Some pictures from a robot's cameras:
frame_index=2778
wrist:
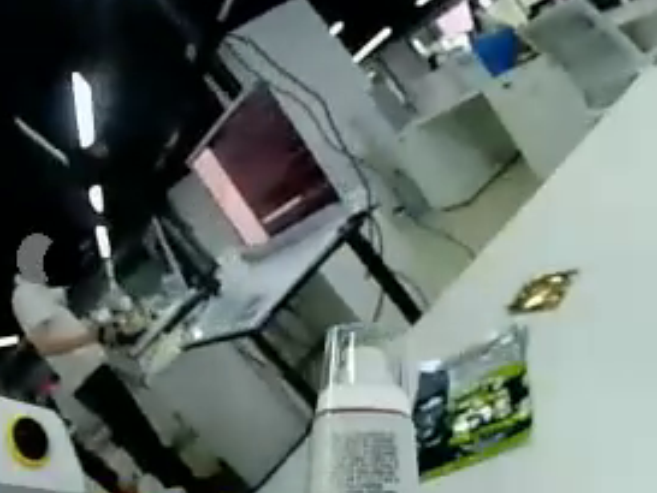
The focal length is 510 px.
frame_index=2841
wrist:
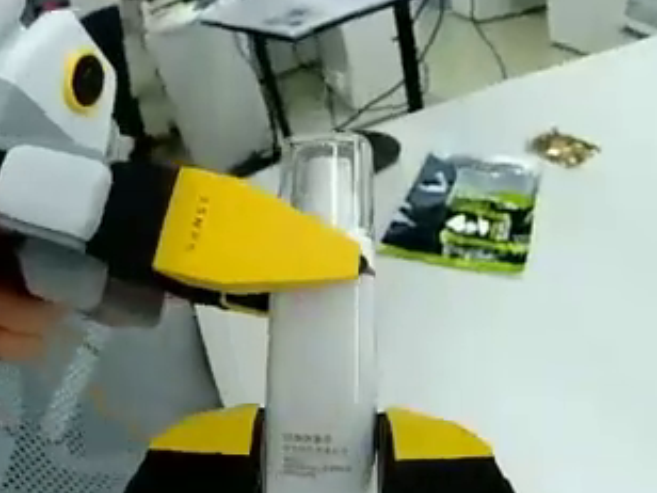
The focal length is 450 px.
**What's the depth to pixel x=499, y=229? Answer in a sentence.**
The distance from the camera to pixel x=499, y=229 comes out to 13.3 inches.

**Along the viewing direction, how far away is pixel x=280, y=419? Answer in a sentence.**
Seen from the camera, pixel x=280, y=419 lies at a depth of 4.0 inches.

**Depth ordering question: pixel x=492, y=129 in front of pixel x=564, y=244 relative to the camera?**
no

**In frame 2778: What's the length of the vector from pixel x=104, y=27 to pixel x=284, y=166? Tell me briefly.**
Pixel x=104, y=27 and pixel x=284, y=166 are 14.3 inches apart.

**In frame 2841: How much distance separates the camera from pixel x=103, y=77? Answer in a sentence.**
The estimated depth of pixel x=103, y=77 from the camera is 6.4 inches.

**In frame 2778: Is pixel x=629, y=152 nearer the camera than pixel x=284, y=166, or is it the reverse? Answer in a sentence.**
Between pixel x=629, y=152 and pixel x=284, y=166, the lens is nearest to pixel x=629, y=152.

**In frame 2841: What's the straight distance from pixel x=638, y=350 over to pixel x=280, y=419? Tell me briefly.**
As the crow flies, pixel x=638, y=350 to pixel x=280, y=419 is 9.6 inches.

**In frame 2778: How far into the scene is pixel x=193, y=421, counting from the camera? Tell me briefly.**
The camera is separated from pixel x=193, y=421 by 65.6 inches.

